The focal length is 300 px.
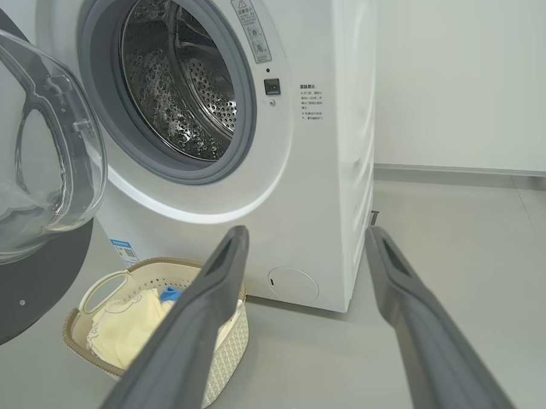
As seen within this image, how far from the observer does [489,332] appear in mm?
526

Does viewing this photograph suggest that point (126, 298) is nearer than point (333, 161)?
No

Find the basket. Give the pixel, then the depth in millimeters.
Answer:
(88,293), 560 millimeters

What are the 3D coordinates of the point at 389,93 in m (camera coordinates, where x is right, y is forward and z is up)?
(0.357, 0.925, 0.343)

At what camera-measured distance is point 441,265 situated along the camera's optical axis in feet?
2.31

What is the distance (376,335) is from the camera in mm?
568

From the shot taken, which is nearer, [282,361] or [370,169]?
[282,361]

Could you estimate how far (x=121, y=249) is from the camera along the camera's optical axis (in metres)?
0.76

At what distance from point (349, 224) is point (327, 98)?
0.770ft

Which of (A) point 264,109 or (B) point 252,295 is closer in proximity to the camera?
(A) point 264,109

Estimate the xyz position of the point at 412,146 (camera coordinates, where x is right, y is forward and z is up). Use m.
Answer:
(0.462, 0.980, 0.194)

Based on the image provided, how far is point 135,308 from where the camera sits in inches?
21.32

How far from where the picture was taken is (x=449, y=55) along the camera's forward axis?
820mm

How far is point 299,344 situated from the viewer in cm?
58.1

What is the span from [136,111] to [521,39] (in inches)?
37.56

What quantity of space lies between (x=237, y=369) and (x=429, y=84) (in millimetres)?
915

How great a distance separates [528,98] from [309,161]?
784 millimetres

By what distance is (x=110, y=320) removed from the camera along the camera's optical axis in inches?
20.44
